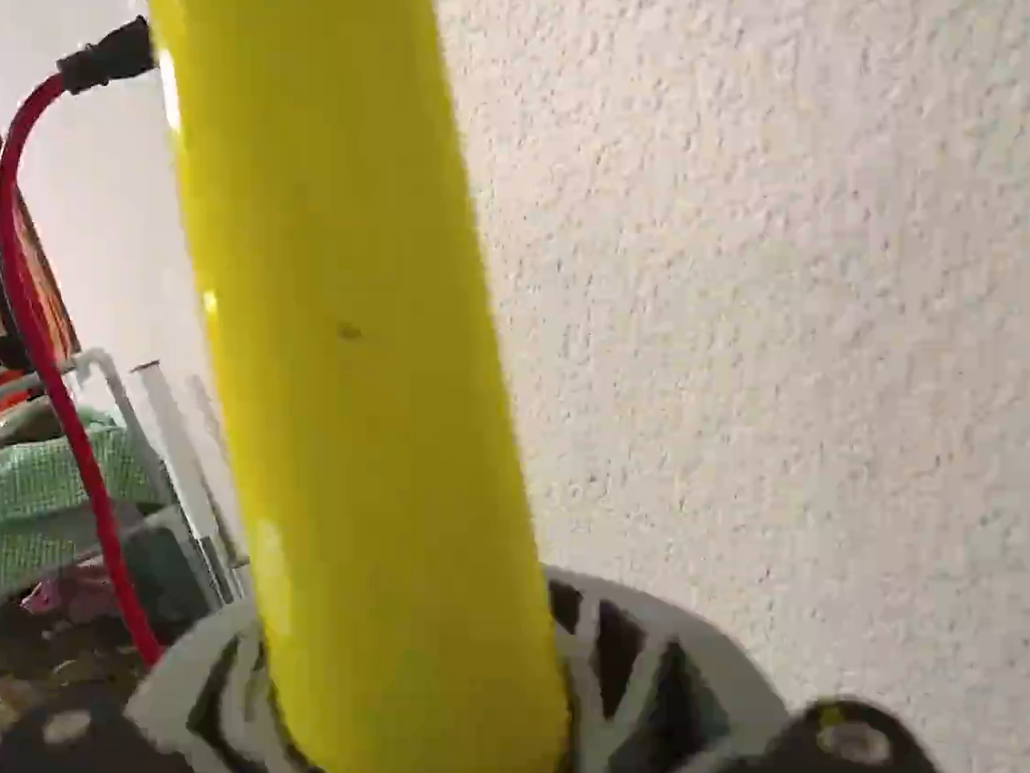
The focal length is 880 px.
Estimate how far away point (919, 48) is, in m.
0.15
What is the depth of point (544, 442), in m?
0.31
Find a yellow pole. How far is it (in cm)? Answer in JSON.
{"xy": [294, 18], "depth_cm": 7.0}
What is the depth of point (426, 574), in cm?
7.5
